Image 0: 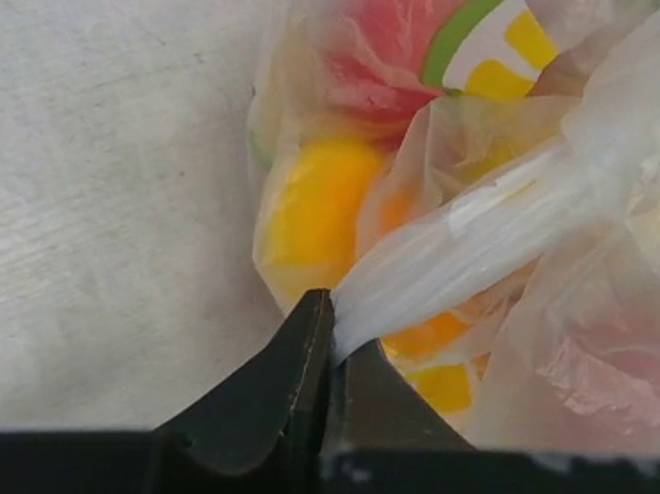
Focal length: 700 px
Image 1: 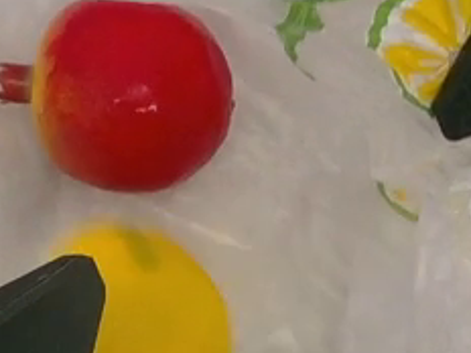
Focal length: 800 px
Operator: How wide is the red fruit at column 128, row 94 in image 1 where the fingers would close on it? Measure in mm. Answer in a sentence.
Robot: It's about 74mm across.
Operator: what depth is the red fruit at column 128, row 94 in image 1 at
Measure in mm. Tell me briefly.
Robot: Roughly 279mm.
